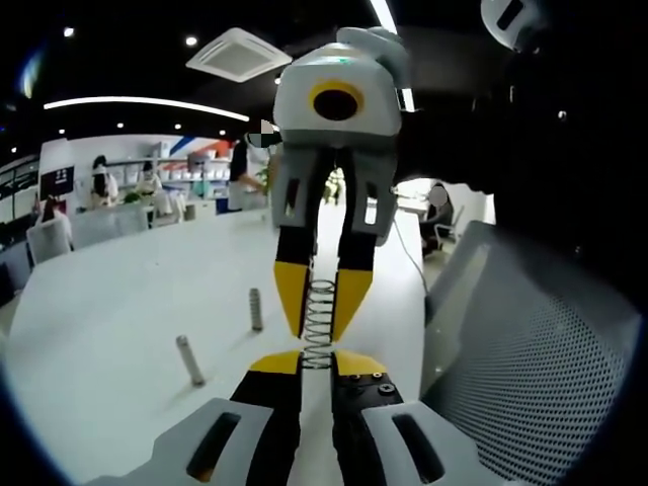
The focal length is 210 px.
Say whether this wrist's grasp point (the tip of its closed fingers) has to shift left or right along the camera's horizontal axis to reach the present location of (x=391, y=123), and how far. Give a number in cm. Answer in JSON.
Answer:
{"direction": "right", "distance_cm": 3.7}

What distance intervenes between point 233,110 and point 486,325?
192.91 inches

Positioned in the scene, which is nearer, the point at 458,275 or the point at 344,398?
the point at 344,398

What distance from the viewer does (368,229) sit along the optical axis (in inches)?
5.04

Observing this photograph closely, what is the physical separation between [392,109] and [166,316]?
36.0 cm

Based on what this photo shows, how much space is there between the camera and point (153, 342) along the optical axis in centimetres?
19.2

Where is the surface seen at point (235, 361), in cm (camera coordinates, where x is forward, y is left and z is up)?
(19.8, 9.4, -12.1)

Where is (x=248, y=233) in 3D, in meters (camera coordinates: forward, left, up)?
(0.807, 0.287, 0.070)

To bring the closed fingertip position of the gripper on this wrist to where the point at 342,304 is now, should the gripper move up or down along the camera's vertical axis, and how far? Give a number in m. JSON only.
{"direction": "up", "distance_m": 0.027}

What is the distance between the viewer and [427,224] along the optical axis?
10.431ft

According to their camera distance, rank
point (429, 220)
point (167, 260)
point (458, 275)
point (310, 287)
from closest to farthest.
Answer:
point (310, 287)
point (458, 275)
point (167, 260)
point (429, 220)

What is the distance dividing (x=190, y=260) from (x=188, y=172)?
14.318 ft

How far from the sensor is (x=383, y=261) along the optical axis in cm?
55.5

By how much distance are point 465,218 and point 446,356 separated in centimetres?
433.4

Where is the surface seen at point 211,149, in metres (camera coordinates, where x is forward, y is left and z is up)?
(4.156, 2.603, 2.400)

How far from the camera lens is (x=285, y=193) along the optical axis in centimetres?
13.2

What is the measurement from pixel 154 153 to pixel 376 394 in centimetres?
510.9

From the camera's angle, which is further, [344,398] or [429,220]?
[429,220]

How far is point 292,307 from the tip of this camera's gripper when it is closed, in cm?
3.4

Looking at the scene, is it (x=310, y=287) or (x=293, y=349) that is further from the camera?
(x=293, y=349)

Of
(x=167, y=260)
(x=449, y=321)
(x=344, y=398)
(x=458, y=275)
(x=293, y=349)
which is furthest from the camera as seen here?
(x=167, y=260)

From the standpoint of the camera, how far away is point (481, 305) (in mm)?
204

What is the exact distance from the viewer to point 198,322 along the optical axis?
0.836 ft

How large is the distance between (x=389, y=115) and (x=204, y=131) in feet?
17.479

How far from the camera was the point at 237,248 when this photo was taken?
0.609 m

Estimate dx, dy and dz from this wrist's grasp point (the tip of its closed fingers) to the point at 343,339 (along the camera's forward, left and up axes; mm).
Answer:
(137, -24, -53)

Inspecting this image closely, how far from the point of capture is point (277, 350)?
226 mm
